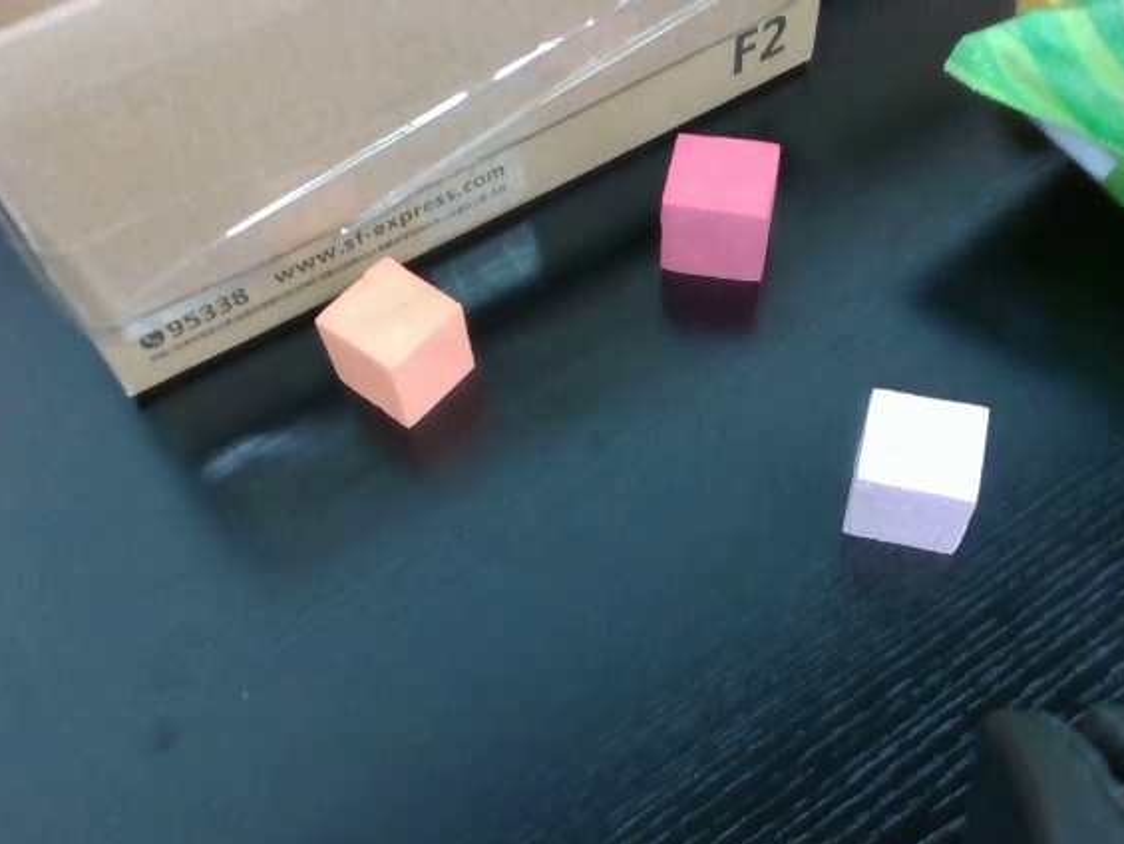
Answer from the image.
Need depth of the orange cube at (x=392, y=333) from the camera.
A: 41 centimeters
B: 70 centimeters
A
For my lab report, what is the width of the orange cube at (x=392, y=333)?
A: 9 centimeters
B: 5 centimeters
B
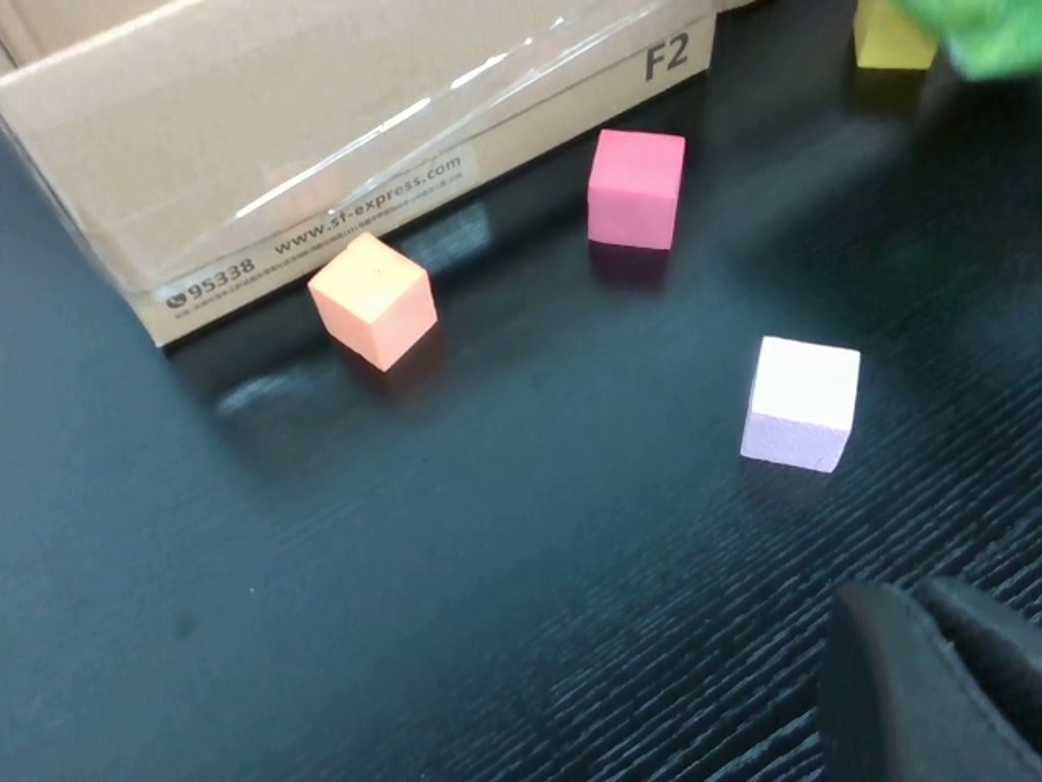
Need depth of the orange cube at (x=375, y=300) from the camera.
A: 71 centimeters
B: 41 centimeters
B
